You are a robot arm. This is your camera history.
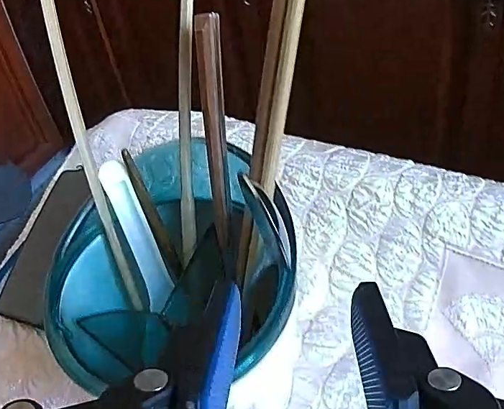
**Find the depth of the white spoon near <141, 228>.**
22.1 cm.

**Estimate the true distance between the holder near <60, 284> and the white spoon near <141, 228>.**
5.1 cm.

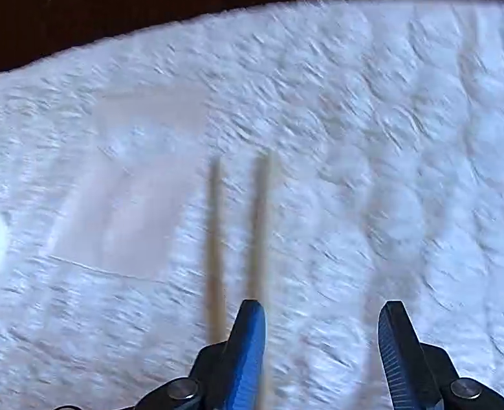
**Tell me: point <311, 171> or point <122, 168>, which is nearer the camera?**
Point <311, 171>.

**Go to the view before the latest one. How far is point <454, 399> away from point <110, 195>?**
18.3 cm.

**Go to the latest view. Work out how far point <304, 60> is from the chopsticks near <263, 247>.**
11.7 cm.

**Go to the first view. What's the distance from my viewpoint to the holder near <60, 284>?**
20.1 cm.

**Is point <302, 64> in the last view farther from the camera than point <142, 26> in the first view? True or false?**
False.

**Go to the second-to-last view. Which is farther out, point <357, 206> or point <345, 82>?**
Point <345, 82>.

